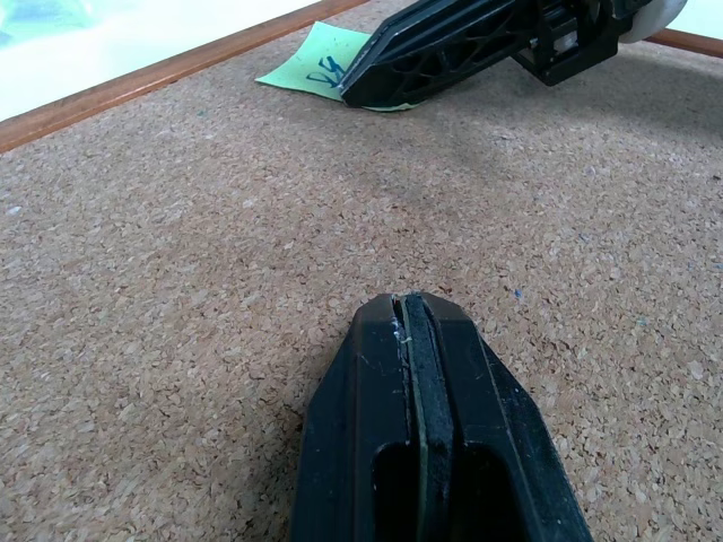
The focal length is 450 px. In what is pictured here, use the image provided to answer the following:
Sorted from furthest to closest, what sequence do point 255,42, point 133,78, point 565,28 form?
point 255,42 → point 133,78 → point 565,28

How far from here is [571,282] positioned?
118mm

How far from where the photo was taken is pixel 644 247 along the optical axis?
0.127 metres

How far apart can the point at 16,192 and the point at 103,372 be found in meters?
0.085

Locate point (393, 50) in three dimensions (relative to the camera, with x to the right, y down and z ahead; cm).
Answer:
(1.2, -8.1, 16.0)

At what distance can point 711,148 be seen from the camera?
0.162 m

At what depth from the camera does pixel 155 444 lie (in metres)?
0.089

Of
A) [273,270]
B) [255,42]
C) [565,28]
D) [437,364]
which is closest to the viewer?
[437,364]

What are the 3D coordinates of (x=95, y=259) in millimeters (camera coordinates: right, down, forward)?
(-74, -4, 123)

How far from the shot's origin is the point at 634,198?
142 mm

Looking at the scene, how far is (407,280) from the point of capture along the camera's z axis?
0.118 metres

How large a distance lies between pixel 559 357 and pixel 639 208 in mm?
68

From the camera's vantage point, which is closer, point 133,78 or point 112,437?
point 112,437

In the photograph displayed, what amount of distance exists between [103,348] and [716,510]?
0.430ft

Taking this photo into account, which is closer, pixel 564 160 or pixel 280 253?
pixel 280 253

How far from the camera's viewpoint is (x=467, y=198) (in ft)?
0.464

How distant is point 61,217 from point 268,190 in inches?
2.48

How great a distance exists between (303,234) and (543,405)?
3.04 inches

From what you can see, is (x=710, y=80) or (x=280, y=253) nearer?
(x=280, y=253)

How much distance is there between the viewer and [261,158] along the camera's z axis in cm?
15.6

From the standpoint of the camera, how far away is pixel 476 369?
69 mm

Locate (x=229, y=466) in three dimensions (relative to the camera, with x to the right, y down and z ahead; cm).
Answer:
(-2.6, 3.8, 8.6)

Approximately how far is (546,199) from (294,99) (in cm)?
10.8
